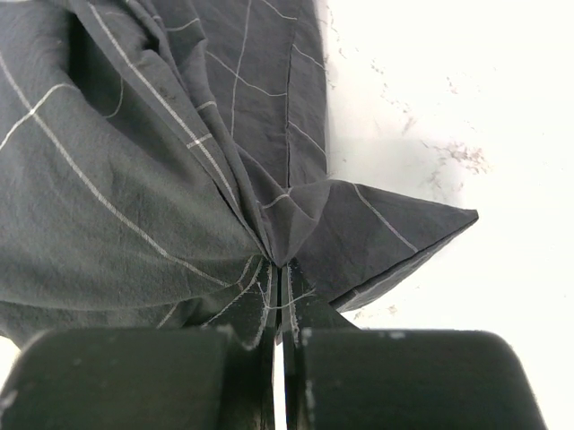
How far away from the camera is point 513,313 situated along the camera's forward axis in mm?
255

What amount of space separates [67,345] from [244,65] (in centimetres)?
33.5

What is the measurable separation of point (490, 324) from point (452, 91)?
0.194m

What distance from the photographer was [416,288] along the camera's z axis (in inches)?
11.18

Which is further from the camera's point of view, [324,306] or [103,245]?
[103,245]

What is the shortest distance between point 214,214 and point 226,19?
0.909 ft

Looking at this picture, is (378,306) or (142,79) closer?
(142,79)

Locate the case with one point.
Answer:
(126, 152)

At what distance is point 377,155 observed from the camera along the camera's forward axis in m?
0.318

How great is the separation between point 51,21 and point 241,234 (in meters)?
0.130

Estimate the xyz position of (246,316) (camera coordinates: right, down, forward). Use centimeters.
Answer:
(-0.9, 2.4, 8.5)

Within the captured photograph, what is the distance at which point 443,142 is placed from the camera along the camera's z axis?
0.297 metres

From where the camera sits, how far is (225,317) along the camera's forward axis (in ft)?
0.279

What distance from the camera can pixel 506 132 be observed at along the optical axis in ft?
0.914

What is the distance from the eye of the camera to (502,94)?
0.935 ft

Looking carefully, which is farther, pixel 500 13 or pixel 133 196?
pixel 500 13

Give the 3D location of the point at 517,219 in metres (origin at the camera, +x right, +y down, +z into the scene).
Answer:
(0.177, 0.002, 0.264)

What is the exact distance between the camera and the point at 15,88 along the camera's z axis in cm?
13.6
